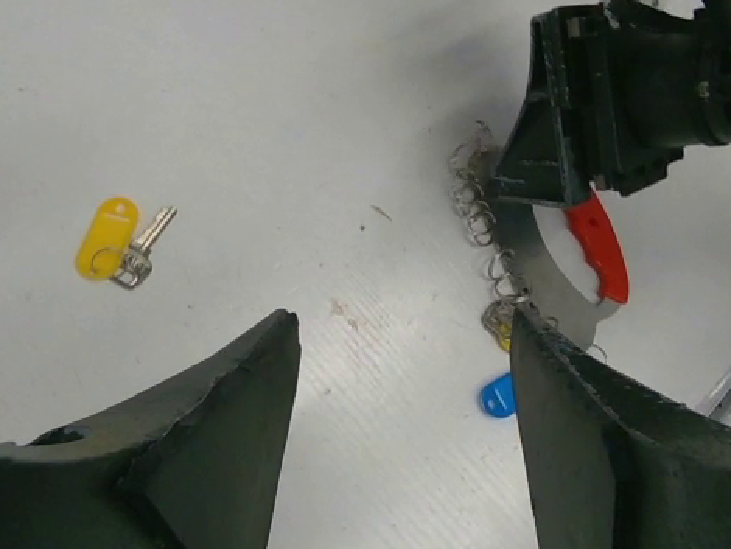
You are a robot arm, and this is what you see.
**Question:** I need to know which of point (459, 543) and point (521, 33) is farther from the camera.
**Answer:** point (521, 33)

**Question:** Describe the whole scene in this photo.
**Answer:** A silver key with a yellow tag lies on a pale, slightly marked surface at the left. At the right, a dark gripper is over a curved grey metal piece with a red handle and a row of metal rings, with a blue tag near its lower end. Two dark gripper fingers reach in from the bottom of the view.

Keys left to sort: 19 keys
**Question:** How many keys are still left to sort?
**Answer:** There are 19 keys left to sort.

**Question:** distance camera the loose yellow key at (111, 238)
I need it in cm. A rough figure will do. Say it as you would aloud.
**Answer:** thirty-four centimetres

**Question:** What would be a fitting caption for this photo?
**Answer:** Tagged keys and a ringed metal holder on a pale surface, seen between gripper fingers.

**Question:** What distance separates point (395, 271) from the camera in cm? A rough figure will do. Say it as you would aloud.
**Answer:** thirty-eight centimetres

